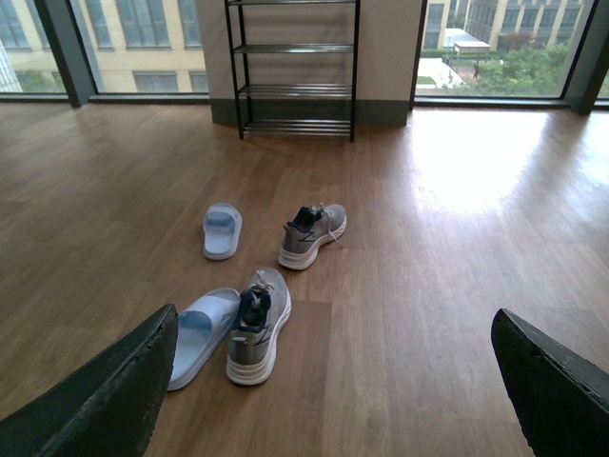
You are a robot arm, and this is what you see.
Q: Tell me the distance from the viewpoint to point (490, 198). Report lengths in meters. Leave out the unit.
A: 1.194
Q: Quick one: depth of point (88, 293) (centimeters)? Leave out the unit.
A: 85.3
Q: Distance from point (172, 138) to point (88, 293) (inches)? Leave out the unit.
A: 40.9
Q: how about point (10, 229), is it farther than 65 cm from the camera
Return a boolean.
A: true
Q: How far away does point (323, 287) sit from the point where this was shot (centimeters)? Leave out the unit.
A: 85.4
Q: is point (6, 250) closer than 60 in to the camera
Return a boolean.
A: true
